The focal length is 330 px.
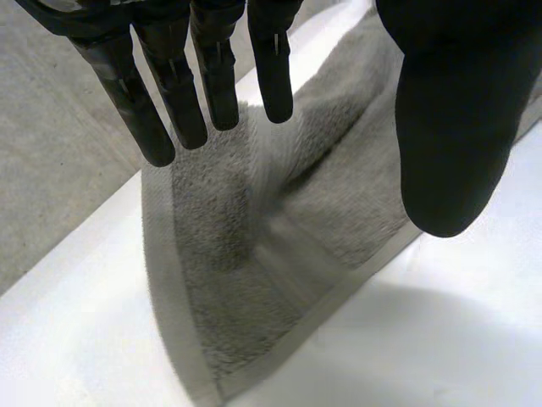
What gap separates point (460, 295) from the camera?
130mm

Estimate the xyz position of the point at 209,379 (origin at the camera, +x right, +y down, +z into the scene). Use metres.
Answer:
(-0.031, 0.085, 0.162)

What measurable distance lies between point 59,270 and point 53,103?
272mm

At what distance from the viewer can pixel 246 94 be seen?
595mm

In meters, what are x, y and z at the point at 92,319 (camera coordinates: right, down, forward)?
(-0.145, 0.092, 0.268)

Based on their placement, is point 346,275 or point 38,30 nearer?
point 346,275

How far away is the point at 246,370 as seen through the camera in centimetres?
15.5

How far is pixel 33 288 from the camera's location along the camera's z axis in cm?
41.7

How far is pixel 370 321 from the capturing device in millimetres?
143

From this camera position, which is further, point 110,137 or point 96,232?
point 110,137

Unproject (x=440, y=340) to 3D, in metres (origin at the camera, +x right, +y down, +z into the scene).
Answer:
(0.062, 0.049, 0.121)

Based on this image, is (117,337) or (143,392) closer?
(143,392)

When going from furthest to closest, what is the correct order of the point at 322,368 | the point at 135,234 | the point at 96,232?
1. the point at 96,232
2. the point at 135,234
3. the point at 322,368

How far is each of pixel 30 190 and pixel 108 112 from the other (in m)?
0.18

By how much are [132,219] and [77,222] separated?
20.3 centimetres

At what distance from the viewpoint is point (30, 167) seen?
0.50 metres

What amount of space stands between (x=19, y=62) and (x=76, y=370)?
476 mm

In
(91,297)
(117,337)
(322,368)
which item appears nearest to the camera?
(322,368)

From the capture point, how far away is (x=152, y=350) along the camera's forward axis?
200 mm

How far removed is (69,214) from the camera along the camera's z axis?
0.54 m

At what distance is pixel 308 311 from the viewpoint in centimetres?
16.3

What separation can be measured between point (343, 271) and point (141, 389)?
12.7 centimetres

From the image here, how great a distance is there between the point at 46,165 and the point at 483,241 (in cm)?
58.0
